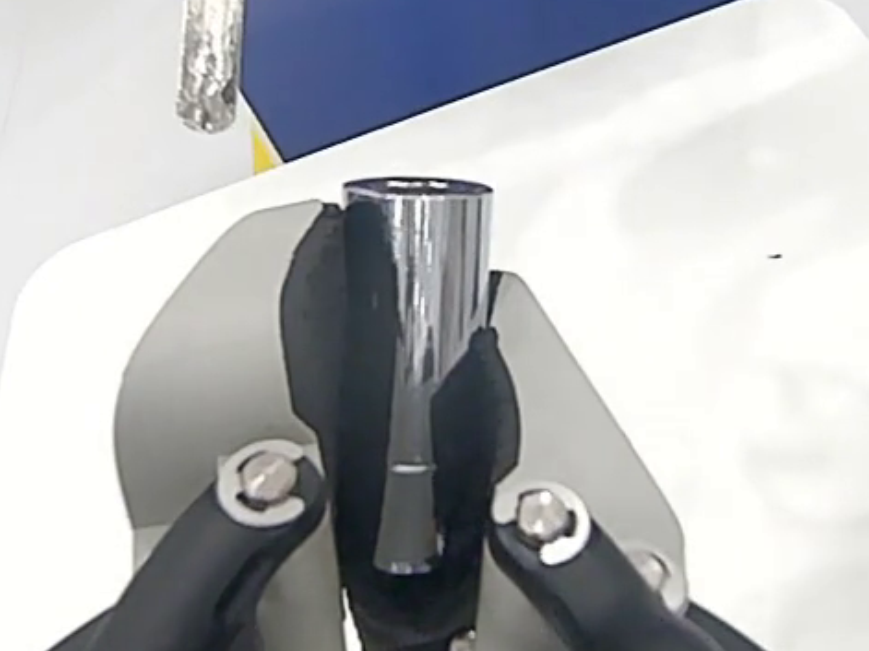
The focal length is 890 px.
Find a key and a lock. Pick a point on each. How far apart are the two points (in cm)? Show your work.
Key: pixel (205, 21), depth ≈ 11.1 cm
Lock: pixel (416, 343), depth ≈ 11.0 cm
Offset in the image plane ≈ 4.8 cm
Depth offset = 11.1 - 11.0 = 0.1 cm
Distance = √(offset in the image plane² + depth offset²) = √(4.8² + 0.1²) = 4.8 cm
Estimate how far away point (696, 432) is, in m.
0.418
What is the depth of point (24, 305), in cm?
63.3
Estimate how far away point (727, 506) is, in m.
0.392
